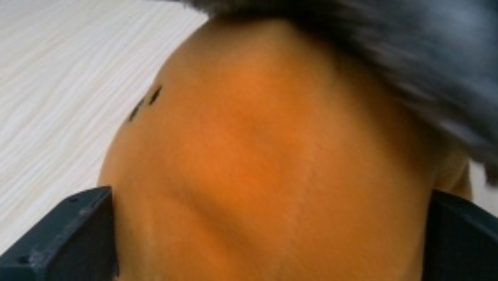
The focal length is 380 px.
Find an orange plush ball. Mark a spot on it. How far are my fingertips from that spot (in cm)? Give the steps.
Where the fingertips would meet: pixel (258, 208), depth ≈ 11.4 cm
Orange plush ball: pixel (274, 169), depth ≈ 6.7 cm
Forward = object depth - fingertip depth = 6.7 - 11.4 = -4.7 cm
Right of the fingertips ≈ -0.1 cm
Down from the fingertips ≈ -1.0 cm
Total distance = √(forward² + right² + down²) = √((-4.7)² + (-0.1)² + (-1.0)²) = 4.8 cm
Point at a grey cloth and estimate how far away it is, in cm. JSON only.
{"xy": [477, 39], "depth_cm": 6.0}
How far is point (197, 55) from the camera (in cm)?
8.1
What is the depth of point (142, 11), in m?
0.435
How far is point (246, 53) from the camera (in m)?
0.072
